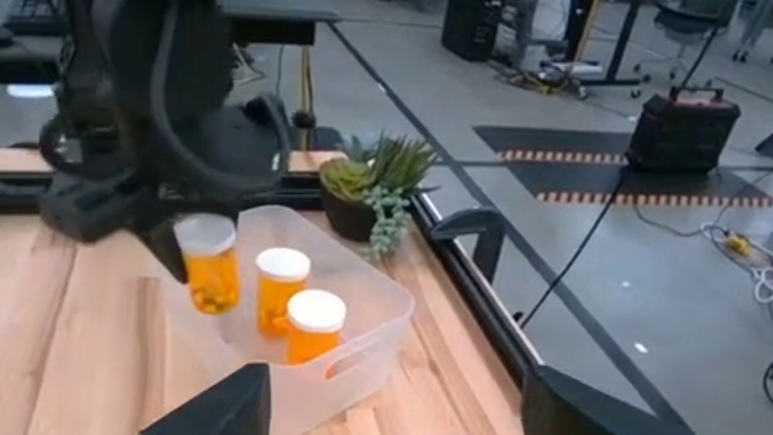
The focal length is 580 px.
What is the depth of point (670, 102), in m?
3.010
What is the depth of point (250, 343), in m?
0.513
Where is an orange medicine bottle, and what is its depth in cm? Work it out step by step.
Position in the image: (207, 270)
Edges: (188, 268), (235, 257)
Span in the image = √((235 − 188)² + (268 − 257)²) = 48 px
Physical span ≈ 3.5 cm
Depth = focal length × physical span / span in the image = 580 × 3.5 / 48 = 42.3 cm
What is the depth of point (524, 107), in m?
4.000
